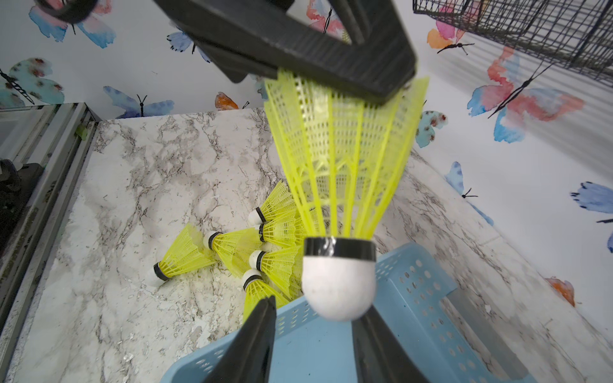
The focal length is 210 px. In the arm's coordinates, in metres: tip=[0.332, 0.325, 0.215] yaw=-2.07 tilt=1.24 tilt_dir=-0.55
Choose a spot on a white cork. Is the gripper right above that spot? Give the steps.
White cork: at (338, 285)
Spot straight below the gripper: (309, 312)
Offset right in the picture: about 0.002 m
Offset up in the picture: about -0.004 m
Picture right, in the arm's axes = (cos(yaw), sin(yaw)) = (cos(-2.07), sin(-2.07)) = (-0.479, -0.878)
Picture up, in the arm's axes = (-sin(yaw), cos(yaw)) = (0.878, -0.479)
Move = offset right * picture right + offset up * picture up = 0.002 * (-0.479, -0.878) + (-0.004) * (0.878, -0.479) = (-0.004, 0.000) m
Goal = tip + move = (0.332, 0.325) + (-0.004, 0.000) = (0.328, 0.325) m
Length of the move = sqrt((-0.004)^2 + 0.000^2) = 0.004 m
Lined up (within 0.02 m)? 0.004 < 0.02, so yes
